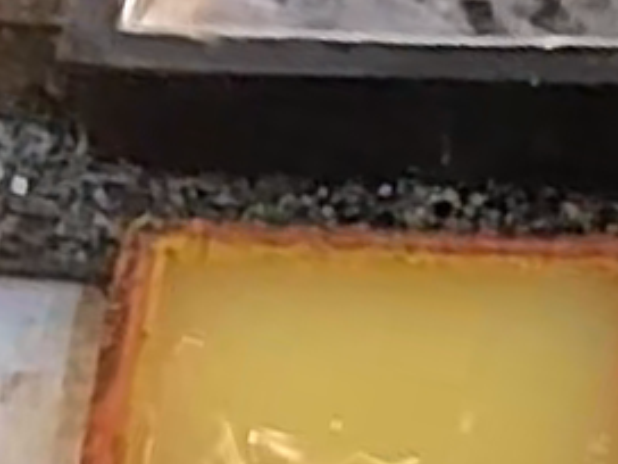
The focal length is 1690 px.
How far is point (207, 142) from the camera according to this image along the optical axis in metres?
0.710

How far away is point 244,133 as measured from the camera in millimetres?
708

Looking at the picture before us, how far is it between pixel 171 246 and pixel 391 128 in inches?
4.66

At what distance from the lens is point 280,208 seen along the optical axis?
2.302ft

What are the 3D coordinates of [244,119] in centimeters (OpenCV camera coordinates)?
(-2.7, -4.7, 70.6)

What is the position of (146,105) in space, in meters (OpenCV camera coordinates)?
(-0.068, -0.052, 0.705)

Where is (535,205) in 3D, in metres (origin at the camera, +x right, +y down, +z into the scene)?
(0.092, -0.011, 0.687)

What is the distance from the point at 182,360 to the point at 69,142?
0.159m

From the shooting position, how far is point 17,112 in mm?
738

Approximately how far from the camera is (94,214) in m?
0.704

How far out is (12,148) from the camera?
727 mm

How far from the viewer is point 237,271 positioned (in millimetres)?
615

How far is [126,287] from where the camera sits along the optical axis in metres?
0.615

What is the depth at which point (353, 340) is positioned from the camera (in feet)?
2.005

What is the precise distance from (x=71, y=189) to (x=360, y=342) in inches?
6.53
